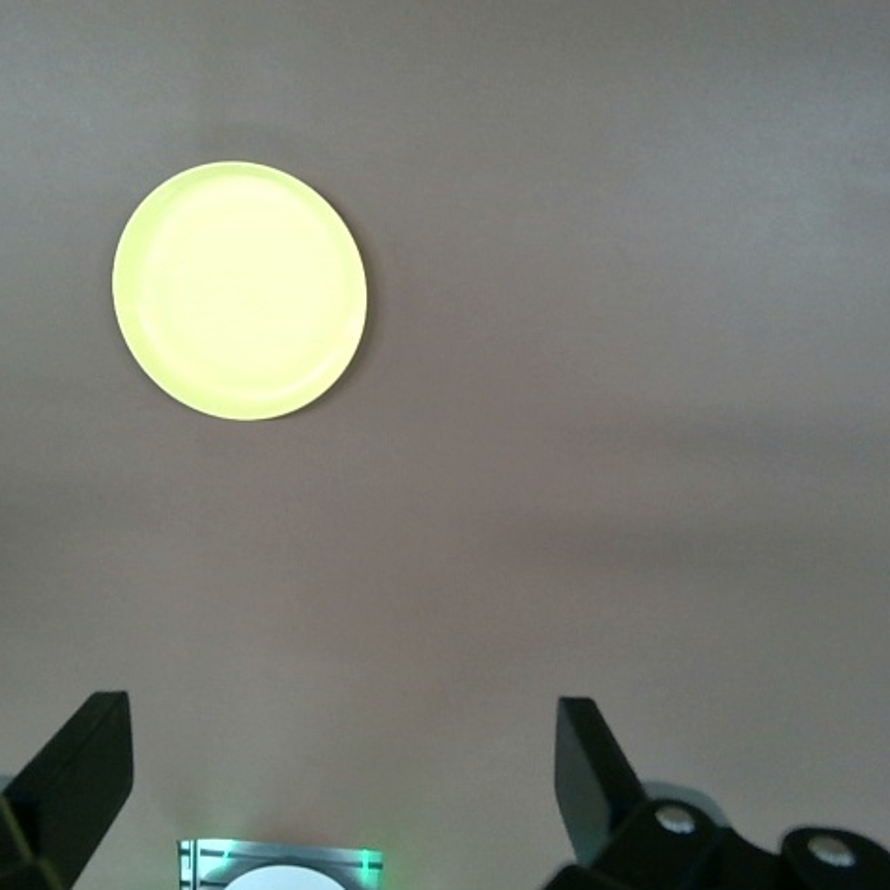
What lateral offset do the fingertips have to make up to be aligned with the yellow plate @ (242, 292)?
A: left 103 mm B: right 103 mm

A

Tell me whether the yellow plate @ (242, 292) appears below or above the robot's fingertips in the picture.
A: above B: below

A

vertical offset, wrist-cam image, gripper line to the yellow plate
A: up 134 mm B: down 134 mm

A

